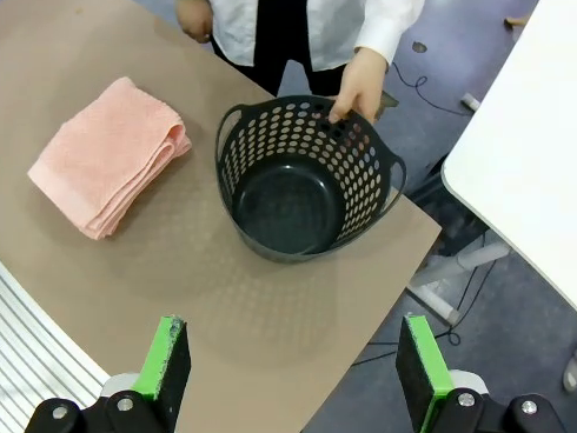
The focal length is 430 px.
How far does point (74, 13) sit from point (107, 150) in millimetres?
443

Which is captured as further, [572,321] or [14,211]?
[572,321]

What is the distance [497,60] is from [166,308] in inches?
90.66

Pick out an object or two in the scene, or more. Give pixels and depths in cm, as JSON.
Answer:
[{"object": "basket", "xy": [306, 180], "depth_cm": 78.3}, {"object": "towel", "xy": [110, 155], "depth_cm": 68.0}]

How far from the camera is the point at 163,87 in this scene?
808 mm

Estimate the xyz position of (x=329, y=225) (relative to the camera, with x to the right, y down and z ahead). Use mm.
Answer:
(73, 16, 761)

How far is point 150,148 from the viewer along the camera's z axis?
694 mm

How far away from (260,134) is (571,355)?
1957mm

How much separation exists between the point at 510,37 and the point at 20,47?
2576 mm

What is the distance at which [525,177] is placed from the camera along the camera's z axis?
88.1 cm

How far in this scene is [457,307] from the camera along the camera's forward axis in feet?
5.56

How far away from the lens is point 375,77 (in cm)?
64.1

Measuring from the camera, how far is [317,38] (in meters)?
0.80

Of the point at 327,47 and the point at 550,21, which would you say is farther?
the point at 550,21

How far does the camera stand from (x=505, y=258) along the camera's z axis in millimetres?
1777

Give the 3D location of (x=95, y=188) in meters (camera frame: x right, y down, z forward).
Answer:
(-0.320, -0.047, 0.659)

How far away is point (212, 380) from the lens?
26.18 inches

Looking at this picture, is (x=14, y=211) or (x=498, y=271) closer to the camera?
(x=14, y=211)
